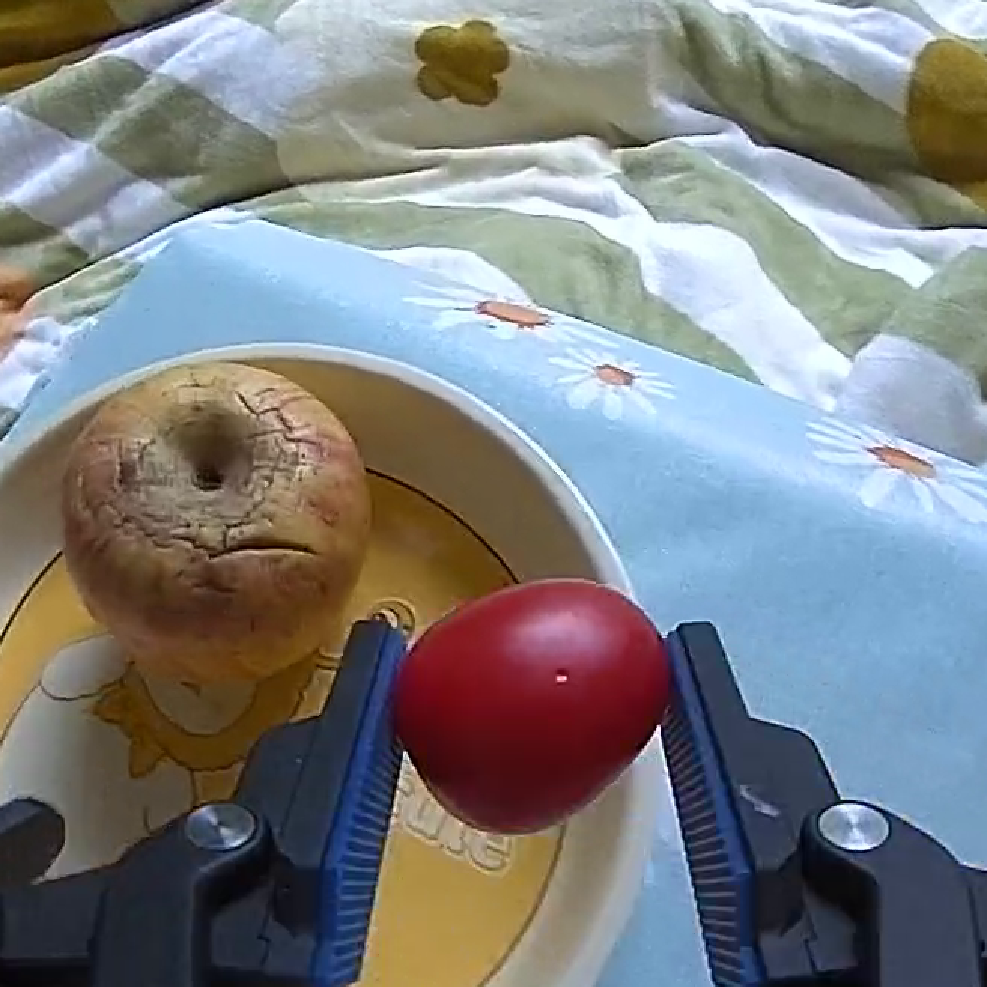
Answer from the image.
**Question:** Looking at the picture, what's the actual width of the red cherry tomato near (543,685) in cm?
**Answer:** roughly 3.4 cm

**Question:** Along the viewing direction, how far away is the red cherry tomato near (543,685) in cm?
**Answer:** roughly 10.4 cm

